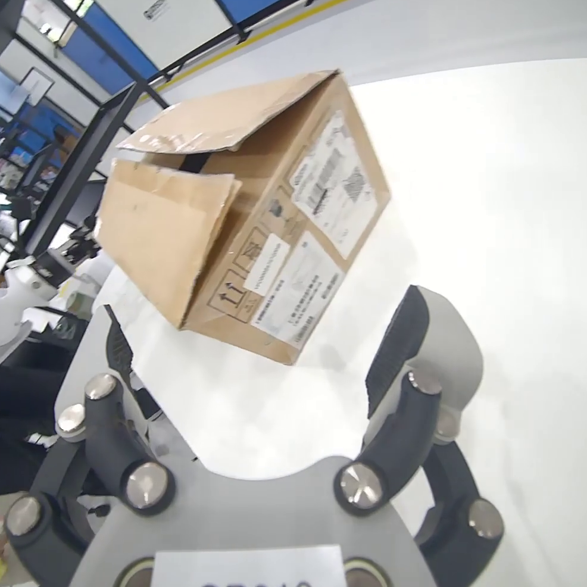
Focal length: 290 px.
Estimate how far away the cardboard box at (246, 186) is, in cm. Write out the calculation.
Real size ≈ 22.8 cm
Edge pixels: (168, 320), (312, 74)
Size in pixels = √((312 - 168)² + (320 - 74)²) = 285 px
Distance from the camera = focal length · real size / size in pixels = 290 · 22.8 / 285 = 23.2 cm
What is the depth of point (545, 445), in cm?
18.5
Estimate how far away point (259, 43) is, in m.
2.417
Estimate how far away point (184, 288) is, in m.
0.217
